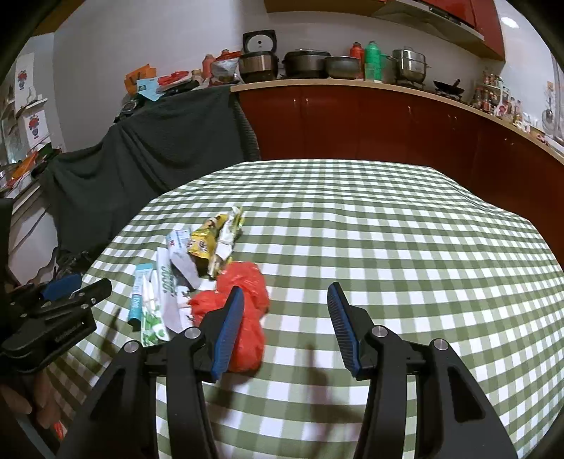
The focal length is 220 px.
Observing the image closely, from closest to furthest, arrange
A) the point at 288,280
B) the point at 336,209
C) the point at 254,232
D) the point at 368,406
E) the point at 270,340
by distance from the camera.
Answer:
the point at 368,406 → the point at 270,340 → the point at 288,280 → the point at 254,232 → the point at 336,209

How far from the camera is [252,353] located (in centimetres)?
11.7

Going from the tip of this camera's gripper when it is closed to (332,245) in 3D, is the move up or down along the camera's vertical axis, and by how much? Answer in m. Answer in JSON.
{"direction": "up", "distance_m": 0.028}

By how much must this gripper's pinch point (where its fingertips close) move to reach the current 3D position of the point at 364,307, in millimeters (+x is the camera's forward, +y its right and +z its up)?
(40, 66, -23)

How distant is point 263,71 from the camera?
3.475 ft

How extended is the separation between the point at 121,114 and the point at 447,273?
1.918m

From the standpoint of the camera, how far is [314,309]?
0.571 ft

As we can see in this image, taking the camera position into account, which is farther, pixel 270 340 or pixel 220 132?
pixel 220 132

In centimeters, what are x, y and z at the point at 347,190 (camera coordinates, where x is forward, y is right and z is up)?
(34.8, 10.5, 7.9)

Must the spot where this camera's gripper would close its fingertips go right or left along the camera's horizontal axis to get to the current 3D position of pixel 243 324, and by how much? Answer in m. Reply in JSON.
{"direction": "left", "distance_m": 0.027}

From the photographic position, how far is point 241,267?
18.0cm

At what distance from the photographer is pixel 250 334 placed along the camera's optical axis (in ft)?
0.404

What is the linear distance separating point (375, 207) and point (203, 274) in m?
0.235

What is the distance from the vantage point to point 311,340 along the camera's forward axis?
0.500 ft

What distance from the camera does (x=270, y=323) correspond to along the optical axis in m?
0.167

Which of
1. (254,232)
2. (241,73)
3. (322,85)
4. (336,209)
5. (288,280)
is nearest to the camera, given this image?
(288,280)

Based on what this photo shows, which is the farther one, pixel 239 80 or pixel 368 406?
pixel 239 80

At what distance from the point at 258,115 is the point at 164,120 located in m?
0.630

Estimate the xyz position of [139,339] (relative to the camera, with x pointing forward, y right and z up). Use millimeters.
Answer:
(151, -135, -95)

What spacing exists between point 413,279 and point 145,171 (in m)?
1.629

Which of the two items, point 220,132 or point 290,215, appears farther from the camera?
point 220,132

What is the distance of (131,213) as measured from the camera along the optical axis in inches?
49.41

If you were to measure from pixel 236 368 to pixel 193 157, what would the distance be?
1.395 metres

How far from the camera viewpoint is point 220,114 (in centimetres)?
110.8

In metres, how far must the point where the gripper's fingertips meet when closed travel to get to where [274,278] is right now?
0.074

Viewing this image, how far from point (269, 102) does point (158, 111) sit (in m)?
0.742

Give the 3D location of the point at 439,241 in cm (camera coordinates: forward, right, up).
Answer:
(21.9, 19.1, -0.5)
